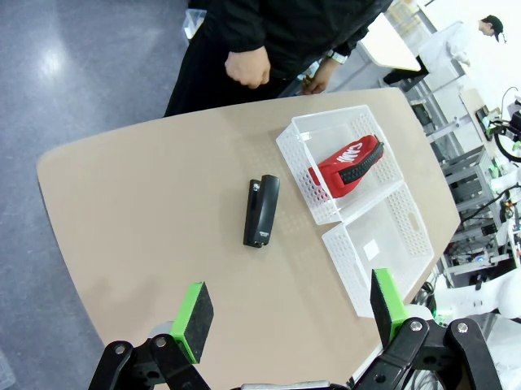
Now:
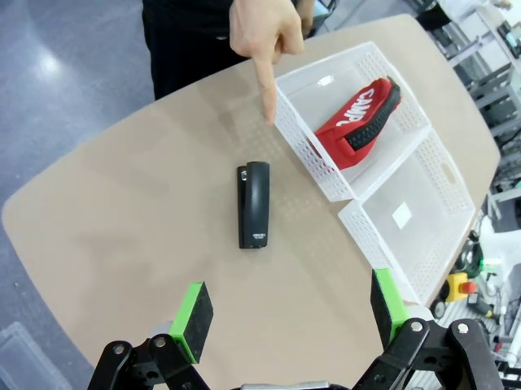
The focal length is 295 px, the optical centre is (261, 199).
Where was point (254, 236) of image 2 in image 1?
[260, 233]
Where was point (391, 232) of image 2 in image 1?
[362, 261]
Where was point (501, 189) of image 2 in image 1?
[457, 263]
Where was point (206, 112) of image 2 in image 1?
[232, 132]
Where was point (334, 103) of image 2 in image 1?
[328, 150]
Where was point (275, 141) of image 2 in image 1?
[281, 168]
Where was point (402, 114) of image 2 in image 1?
[381, 169]
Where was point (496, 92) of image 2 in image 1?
[465, 171]
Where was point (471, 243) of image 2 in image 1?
[426, 294]
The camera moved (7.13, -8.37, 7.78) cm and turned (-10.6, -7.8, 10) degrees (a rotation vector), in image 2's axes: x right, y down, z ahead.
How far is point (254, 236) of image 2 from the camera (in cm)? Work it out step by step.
Match in image 1: (260, 233)
Lens distortion: small
Without the rotation = (260, 233) rotated by (10.6, 7.8, -10) degrees = (301, 175)
Shift in y = 175 - 236 = -61 px
Pixels from centre = 175 - 199 = -24 px
Depth = (focal length * move down - pixels from centre * move ahead) / shift = (295 * (-8.37) - (-24) * 7.78) / (-61) = (-2469.15 - (-186.72)) / (-61) = -2282.43 / (-61) = 37.4 cm
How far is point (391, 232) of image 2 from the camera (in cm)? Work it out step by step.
Match in image 1: (362, 261)
Lens distortion: too large to triangulate
Depth: about 50.8 cm
